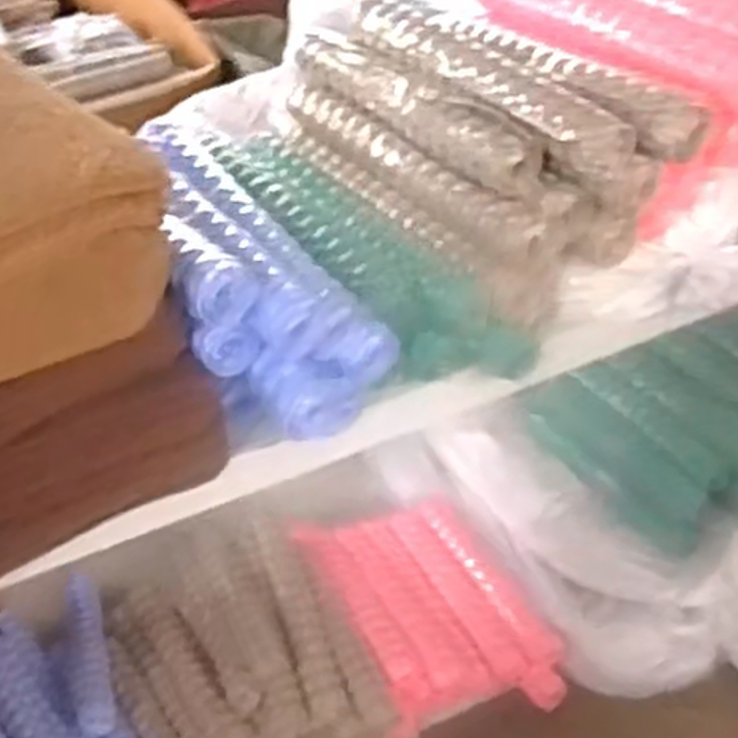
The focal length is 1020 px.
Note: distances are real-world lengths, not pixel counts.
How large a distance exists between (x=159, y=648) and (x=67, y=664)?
0.15 meters

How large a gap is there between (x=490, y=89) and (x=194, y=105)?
0.59 metres

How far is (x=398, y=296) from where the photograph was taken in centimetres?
119.1

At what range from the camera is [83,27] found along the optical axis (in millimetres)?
2517

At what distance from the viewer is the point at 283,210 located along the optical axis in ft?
4.25

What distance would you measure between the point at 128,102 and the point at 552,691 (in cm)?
134.0

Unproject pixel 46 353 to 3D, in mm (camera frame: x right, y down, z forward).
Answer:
(-281, -13, 869)

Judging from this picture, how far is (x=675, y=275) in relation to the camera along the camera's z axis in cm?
131.2

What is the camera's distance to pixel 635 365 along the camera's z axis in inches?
74.87

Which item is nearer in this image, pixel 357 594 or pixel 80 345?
pixel 80 345

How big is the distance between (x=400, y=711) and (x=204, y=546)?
45.8 cm

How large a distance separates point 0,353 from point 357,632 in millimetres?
938

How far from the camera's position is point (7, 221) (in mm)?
860

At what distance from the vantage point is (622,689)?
5.551 feet

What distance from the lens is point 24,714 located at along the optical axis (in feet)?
4.71

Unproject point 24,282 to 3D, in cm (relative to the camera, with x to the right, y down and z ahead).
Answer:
(-29.5, -7.4, 86.0)

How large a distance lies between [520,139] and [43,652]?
1101mm

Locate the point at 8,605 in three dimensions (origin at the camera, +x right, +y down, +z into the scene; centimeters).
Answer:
(-63.8, 41.5, 170.4)

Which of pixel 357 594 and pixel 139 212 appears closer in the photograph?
pixel 139 212

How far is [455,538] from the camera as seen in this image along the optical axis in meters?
1.83
